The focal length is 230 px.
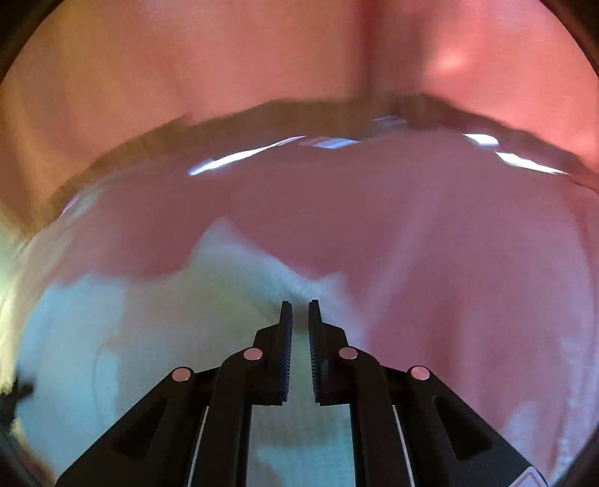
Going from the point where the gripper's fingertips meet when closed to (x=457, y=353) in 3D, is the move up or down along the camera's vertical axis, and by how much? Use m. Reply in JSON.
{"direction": "down", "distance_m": 0.062}

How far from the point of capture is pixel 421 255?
0.771 feet

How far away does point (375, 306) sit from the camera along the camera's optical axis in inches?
8.67

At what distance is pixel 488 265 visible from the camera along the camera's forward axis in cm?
21.6

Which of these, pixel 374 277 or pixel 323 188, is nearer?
pixel 374 277

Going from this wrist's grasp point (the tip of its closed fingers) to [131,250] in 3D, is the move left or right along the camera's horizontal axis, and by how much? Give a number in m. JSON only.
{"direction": "left", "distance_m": 0.243}

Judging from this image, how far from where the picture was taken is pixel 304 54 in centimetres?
22.0

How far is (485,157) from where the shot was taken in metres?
0.327

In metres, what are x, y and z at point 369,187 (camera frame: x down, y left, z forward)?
(-0.088, -0.098, 0.297)

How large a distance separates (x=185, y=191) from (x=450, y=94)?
0.495 meters

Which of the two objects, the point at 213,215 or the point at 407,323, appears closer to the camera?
the point at 407,323

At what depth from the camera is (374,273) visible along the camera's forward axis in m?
0.231

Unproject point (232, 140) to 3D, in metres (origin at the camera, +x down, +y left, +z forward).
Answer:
(-0.172, 0.100, 0.320)

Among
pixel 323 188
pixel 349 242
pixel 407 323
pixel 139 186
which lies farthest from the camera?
pixel 139 186

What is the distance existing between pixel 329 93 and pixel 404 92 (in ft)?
0.453

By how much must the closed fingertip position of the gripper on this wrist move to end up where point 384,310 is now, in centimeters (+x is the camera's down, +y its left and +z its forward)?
(2.2, -8.6, 8.7)

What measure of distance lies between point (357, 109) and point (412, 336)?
31.5 centimetres

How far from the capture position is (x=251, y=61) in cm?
22.4

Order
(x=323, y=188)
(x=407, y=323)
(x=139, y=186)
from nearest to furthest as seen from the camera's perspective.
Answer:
1. (x=407, y=323)
2. (x=323, y=188)
3. (x=139, y=186)

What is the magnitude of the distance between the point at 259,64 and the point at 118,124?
0.903 ft

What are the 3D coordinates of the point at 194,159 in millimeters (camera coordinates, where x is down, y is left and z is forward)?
(-170, 188, 374)

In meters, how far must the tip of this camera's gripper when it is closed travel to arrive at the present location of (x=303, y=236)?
0.143

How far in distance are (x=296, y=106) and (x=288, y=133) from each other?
51 millimetres

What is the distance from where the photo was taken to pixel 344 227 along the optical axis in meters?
0.264

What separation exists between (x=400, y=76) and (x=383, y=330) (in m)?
0.359

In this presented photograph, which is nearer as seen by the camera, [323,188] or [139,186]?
[323,188]

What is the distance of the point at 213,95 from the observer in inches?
9.73
